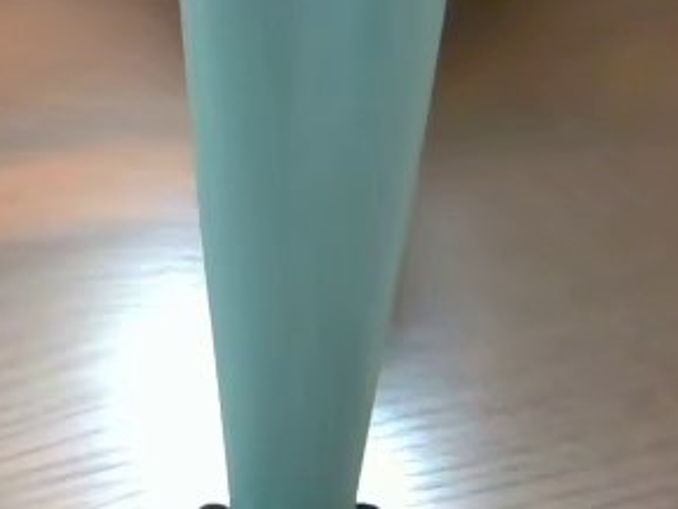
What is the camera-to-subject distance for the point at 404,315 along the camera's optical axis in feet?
0.526

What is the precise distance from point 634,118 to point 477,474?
0.274ft

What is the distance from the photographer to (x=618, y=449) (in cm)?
17.1

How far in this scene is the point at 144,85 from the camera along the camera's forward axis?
0.144 m

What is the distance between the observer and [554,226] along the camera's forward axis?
0.154m

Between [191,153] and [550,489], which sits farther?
[550,489]

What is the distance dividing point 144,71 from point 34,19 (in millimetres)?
22

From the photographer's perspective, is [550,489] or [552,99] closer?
[552,99]

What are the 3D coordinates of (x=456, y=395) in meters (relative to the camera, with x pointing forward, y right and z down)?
(0.167, 0.025, 0.031)

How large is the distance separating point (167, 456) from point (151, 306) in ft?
0.124

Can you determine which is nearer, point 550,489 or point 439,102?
point 439,102

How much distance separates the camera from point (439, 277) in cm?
15.8

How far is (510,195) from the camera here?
0.152 metres

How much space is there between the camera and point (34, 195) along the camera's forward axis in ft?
0.496

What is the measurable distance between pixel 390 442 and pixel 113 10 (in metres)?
0.107

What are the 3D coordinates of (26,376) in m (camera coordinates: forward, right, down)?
(0.165, -0.070, 0.027)

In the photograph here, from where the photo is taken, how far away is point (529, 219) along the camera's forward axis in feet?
0.504

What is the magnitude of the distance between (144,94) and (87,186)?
2.2 centimetres

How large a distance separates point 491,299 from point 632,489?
5.9cm

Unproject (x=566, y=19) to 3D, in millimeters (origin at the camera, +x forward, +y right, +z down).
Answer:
(141, 40, -42)

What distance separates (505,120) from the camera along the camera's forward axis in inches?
5.79
